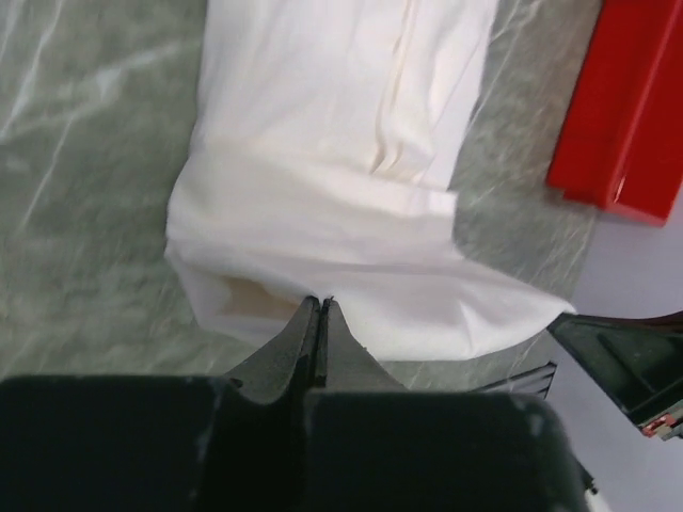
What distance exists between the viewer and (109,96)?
20.2cm

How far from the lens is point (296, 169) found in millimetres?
270

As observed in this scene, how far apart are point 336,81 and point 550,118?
315mm

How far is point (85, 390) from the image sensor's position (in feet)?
0.11

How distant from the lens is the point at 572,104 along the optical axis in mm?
484

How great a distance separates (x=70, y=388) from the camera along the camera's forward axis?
1.32 inches

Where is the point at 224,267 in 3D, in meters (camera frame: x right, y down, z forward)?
(-0.062, 0.005, 0.225)

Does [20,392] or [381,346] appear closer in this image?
[20,392]

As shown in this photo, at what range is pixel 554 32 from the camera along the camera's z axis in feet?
1.39

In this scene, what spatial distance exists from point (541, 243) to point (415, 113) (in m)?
0.33

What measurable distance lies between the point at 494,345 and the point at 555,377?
0.61 metres

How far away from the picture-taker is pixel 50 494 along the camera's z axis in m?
0.03

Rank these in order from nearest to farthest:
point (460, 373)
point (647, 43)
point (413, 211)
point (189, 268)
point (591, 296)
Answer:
point (189, 268) < point (413, 211) < point (647, 43) < point (460, 373) < point (591, 296)

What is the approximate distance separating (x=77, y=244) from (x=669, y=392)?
374mm

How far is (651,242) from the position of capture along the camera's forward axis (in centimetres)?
64.7

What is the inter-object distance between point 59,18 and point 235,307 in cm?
15.2

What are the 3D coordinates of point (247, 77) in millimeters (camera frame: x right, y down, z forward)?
(-53, -103, 236)

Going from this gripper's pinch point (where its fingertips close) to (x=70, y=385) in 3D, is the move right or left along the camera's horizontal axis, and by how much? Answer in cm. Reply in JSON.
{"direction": "left", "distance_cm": 1.6}

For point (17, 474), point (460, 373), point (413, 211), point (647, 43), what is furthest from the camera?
point (460, 373)

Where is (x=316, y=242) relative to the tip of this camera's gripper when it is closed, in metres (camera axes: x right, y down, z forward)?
(-0.010, -0.029, 0.134)

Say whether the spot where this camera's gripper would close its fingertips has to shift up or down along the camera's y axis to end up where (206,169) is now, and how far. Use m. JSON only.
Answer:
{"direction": "up", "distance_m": 0.069}

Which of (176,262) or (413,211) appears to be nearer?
(176,262)

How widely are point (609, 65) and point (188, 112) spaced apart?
1.503 ft

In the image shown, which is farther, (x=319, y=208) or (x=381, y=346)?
(x=319, y=208)

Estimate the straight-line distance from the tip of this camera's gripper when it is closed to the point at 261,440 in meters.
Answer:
0.10

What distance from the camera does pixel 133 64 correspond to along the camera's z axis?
0.20 m

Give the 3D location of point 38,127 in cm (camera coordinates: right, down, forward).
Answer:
(-13.8, -6.0, 18.9)
